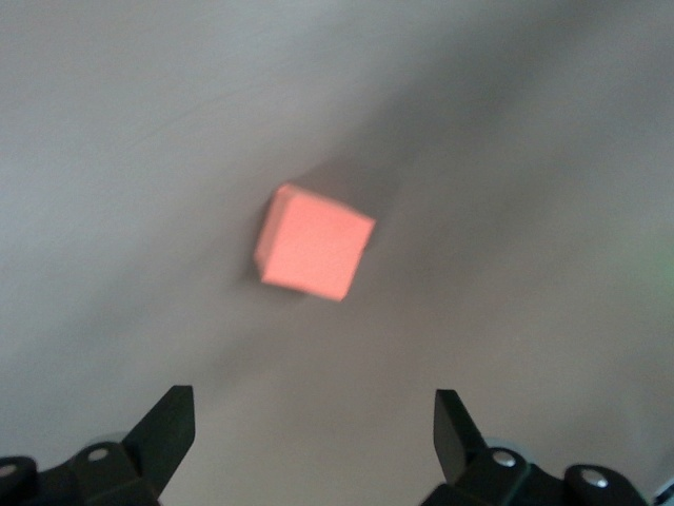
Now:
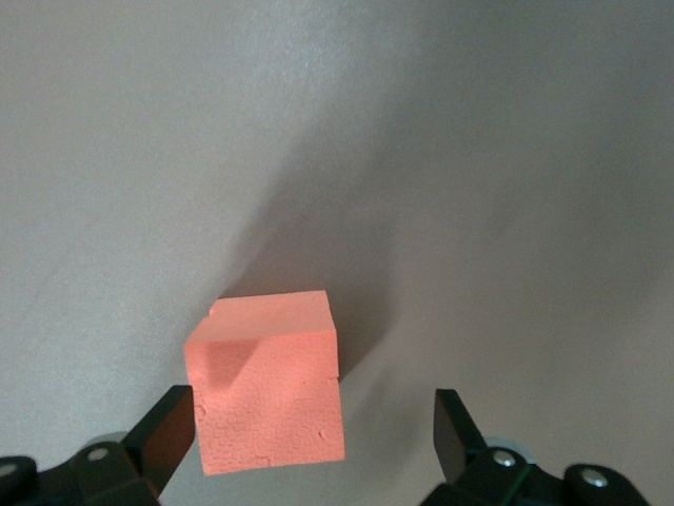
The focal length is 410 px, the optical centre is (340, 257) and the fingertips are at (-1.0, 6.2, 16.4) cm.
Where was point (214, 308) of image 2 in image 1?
[284, 186]
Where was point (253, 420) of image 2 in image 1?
[307, 255]
